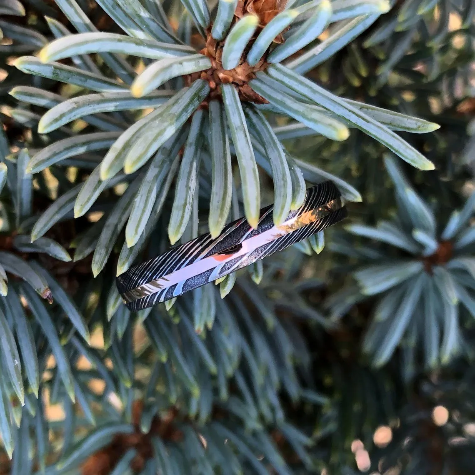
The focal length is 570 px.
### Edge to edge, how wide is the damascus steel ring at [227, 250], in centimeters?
0.3 centimeters

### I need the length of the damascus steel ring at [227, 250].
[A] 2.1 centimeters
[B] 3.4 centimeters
A

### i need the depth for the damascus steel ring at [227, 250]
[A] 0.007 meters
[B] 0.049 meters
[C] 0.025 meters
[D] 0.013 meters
B

